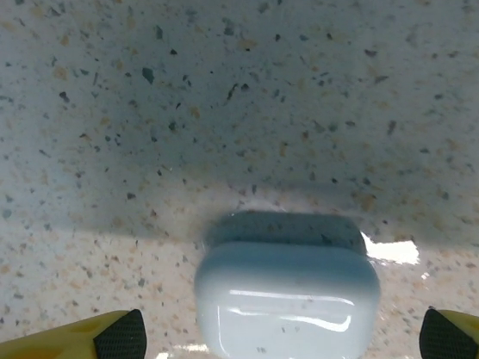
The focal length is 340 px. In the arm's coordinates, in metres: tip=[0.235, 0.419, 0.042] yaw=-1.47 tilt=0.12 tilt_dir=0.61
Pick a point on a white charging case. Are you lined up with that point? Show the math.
White charging case: pixel (280, 304)
Going straight down, the gripper lands at: (283, 303)
Error right in the image ≈ -0.001 m
Error up in the image ≈ 0.000 m
Image right, in the arm's axes = (cos(yaw), sin(yaw)) = (cos(-1.47), sin(-1.47)) = (0.101, -0.995)
Image up, in the arm's axes = (-sin(yaw), cos(yaw)) = (0.995, 0.101)
Move = error right × image right + error up × image up = -0.001 × (0.101, -0.995) + 0.000 × (0.995, 0.101) = (0.000, 0.001) m
New position = tip + move = (0.235, 0.419) + (0.000, 0.001) = (0.235, 0.420) m
Length of the move = √(0.000² + 0.001²) = 0.001 m
Lined up (within 0.02 m)? 0.001 < 0.02, so yes
